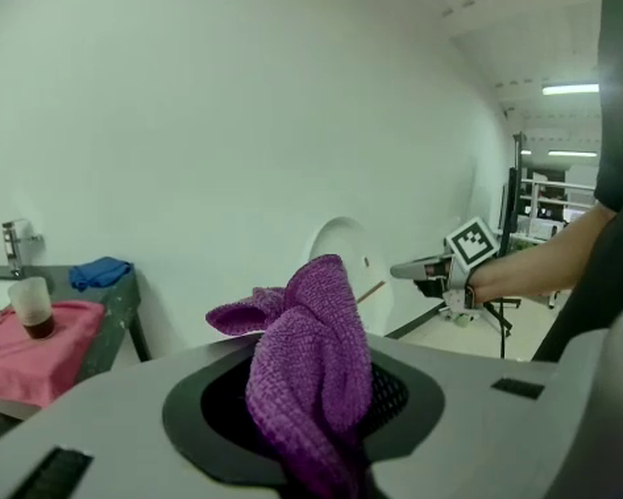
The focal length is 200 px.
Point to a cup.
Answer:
[30, 304]

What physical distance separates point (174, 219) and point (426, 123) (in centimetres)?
151.3

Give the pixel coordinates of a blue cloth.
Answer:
(99,273)

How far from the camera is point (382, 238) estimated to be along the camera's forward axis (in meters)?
1.078

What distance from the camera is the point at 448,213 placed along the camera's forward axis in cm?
140.9

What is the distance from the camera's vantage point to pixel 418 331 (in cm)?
166.4

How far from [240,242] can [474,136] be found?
7.599 ft

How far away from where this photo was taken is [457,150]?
4.340 feet

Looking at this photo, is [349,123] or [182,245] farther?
[349,123]

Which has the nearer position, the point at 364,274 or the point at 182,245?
the point at 182,245

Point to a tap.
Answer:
(15, 245)

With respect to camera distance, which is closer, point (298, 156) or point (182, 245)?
point (182, 245)

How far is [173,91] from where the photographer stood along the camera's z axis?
0.461m

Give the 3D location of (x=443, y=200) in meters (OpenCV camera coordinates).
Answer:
(1.006, -0.351, 1.330)

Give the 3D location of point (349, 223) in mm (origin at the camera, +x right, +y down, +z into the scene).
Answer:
(137, -93, 698)

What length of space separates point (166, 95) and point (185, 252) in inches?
22.02

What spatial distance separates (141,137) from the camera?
0.462 m

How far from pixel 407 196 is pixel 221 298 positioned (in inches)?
44.35

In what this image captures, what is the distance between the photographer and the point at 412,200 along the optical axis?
1.138 meters

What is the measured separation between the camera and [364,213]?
0.969 meters
